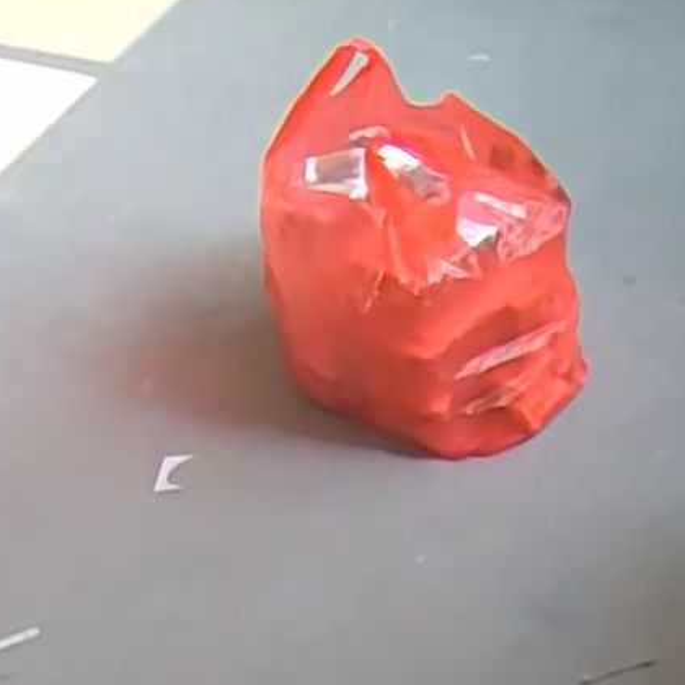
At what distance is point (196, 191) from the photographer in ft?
6.31

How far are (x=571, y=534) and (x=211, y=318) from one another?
1.988 ft

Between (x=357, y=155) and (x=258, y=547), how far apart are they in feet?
1.58

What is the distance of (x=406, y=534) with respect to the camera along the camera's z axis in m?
1.20

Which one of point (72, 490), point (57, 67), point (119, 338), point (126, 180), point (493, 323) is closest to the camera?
point (493, 323)

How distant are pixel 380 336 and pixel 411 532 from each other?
0.693 ft

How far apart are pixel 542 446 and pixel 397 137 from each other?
0.43 m

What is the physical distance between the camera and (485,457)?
128.5cm

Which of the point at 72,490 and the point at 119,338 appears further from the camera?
the point at 119,338

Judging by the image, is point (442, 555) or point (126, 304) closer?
point (442, 555)

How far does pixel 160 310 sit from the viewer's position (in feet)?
5.22

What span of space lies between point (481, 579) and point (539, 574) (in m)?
0.06

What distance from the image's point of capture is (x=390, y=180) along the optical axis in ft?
4.20

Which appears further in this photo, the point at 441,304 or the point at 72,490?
the point at 72,490

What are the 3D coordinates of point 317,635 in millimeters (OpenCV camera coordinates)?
(-25, 304, 1192)

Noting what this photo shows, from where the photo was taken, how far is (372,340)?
4.044 feet

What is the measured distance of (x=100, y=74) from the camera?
2.26 meters

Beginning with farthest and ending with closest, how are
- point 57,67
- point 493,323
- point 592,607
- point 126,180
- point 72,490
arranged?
point 57,67, point 126,180, point 72,490, point 493,323, point 592,607

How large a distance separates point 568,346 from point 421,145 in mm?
313

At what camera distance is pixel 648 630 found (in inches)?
43.14

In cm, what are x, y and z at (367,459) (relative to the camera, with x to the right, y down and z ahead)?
(3.0, 13.5, 130.5)

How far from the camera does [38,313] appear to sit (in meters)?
1.65

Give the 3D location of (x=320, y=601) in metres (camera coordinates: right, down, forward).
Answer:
(-0.022, 0.272, 1.202)
